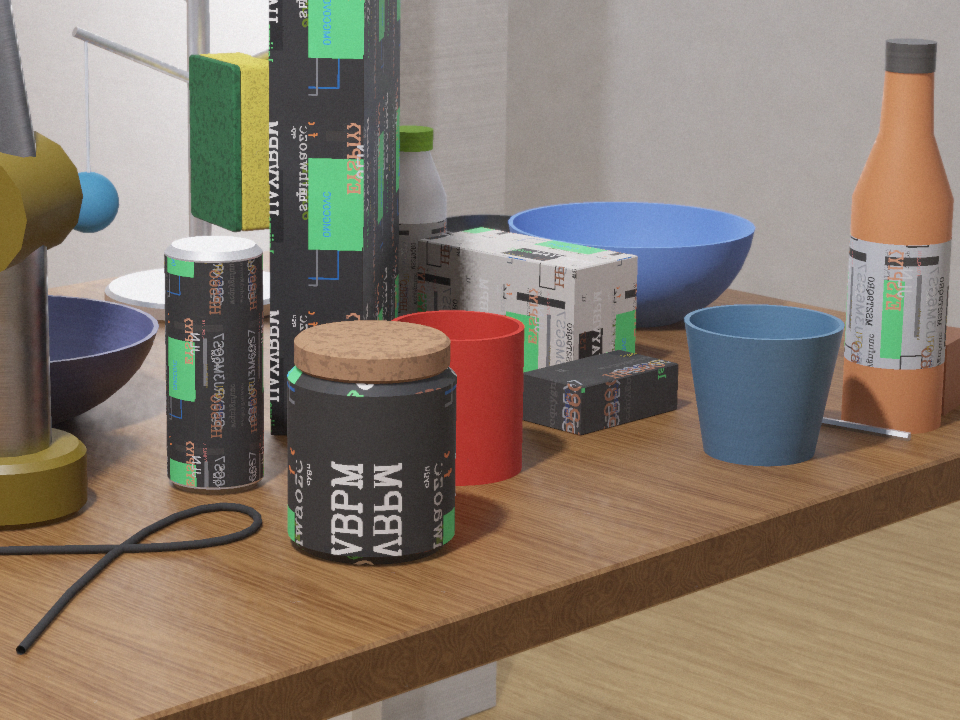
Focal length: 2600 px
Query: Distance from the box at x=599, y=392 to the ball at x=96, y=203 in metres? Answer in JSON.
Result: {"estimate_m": 0.44}
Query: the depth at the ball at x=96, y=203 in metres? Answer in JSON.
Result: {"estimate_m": 1.79}
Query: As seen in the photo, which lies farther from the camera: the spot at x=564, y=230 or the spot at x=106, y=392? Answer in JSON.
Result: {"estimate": "spot at x=564, y=230"}
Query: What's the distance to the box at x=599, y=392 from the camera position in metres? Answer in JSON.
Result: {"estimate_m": 1.54}
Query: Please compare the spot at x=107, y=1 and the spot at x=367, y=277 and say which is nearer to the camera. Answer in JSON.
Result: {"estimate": "spot at x=367, y=277"}
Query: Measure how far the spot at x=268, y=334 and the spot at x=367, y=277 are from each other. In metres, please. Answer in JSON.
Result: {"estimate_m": 0.27}
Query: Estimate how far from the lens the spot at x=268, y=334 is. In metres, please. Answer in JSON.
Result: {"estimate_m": 1.78}
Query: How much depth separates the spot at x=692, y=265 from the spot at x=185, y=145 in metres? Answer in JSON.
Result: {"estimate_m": 1.03}
